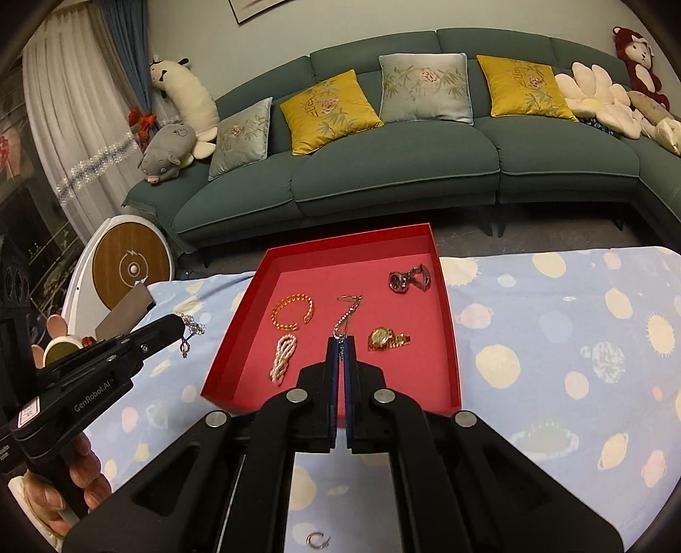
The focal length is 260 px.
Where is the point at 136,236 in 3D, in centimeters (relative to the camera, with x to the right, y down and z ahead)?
(-96.2, -18.5, 94.8)

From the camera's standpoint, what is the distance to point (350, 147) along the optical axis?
2.885ft

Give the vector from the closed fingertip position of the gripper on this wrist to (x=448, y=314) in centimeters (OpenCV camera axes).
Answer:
(9.4, -0.2, 8.8)

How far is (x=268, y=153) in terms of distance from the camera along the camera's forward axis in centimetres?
125.3

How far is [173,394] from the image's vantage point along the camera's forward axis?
0.285 m

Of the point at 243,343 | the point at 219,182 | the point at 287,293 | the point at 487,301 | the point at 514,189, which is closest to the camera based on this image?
the point at 487,301

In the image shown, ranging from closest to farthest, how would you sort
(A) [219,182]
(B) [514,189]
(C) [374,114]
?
(B) [514,189] → (C) [374,114] → (A) [219,182]

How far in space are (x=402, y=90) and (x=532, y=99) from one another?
1.894ft

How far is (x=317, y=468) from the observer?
0.185m

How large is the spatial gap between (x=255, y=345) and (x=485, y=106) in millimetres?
1258

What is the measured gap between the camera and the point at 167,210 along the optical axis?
109.4cm

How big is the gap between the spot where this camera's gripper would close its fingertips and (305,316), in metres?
0.197

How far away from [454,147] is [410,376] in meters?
0.739

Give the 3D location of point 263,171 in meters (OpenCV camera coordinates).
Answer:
(-0.320, -0.433, 0.995)

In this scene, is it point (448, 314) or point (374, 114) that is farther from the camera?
point (374, 114)

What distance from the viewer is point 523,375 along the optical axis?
7.38 inches

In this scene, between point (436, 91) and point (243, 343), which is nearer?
point (243, 343)

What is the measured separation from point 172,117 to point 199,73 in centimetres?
39.5

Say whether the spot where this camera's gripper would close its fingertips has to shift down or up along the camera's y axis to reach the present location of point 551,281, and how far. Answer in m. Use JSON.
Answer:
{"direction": "up", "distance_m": 0.029}

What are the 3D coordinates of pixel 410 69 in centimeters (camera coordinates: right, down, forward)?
(30.5, -90.4, 85.1)

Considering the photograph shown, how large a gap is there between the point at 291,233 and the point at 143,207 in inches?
33.06

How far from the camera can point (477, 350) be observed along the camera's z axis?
0.737ft

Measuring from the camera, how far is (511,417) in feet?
0.543

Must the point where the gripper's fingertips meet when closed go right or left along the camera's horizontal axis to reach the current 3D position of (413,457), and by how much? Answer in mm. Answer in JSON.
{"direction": "right", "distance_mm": 17}

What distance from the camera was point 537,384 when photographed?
0.175 metres

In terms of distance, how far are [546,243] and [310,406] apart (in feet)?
3.437

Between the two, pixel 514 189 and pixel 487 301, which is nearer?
pixel 487 301
